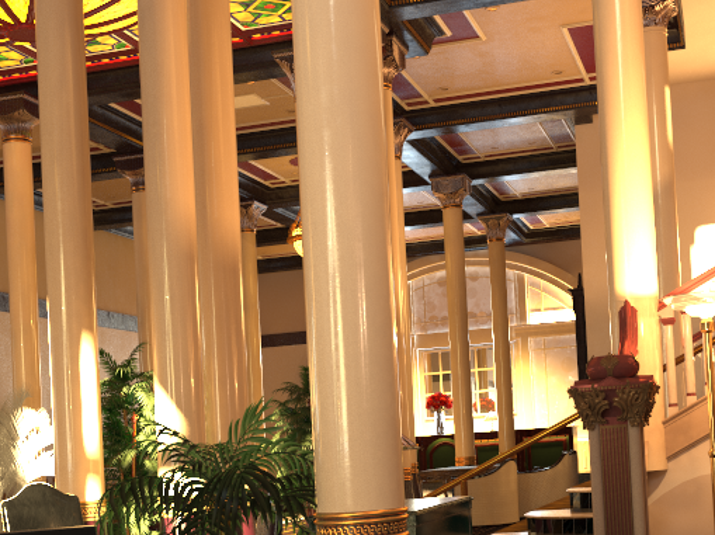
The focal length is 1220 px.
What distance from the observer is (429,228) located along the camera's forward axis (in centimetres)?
2862

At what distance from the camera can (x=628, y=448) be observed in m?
6.72

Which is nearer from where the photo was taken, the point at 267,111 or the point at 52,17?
the point at 52,17

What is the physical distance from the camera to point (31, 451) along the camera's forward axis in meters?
15.0

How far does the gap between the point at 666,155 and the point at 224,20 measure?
5278 mm

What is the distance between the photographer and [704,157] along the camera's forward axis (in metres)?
18.3

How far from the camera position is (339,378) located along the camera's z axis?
4.67m

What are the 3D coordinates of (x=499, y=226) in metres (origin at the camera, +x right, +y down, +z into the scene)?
(2.99, -0.82, 25.64)

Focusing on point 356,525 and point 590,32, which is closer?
point 356,525

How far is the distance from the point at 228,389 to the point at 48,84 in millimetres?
2602

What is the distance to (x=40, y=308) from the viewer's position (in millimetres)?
22900

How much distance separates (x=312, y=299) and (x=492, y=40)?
11.5 meters

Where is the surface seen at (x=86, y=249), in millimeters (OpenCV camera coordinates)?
(-1971, -118, 9108)

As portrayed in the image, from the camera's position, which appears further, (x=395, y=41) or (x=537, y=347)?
(x=537, y=347)

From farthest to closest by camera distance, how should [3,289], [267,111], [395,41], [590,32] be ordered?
[3,289], [267,111], [590,32], [395,41]

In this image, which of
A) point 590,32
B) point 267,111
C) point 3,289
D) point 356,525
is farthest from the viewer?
point 3,289

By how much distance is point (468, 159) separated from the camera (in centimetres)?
2206

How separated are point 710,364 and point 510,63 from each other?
9.62m

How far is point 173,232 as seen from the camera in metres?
8.80

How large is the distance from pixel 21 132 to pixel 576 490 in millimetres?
10139

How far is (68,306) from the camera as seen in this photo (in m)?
8.97

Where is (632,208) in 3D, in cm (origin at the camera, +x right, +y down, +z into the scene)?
(195, -41, 864)

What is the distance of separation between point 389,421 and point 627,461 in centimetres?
251
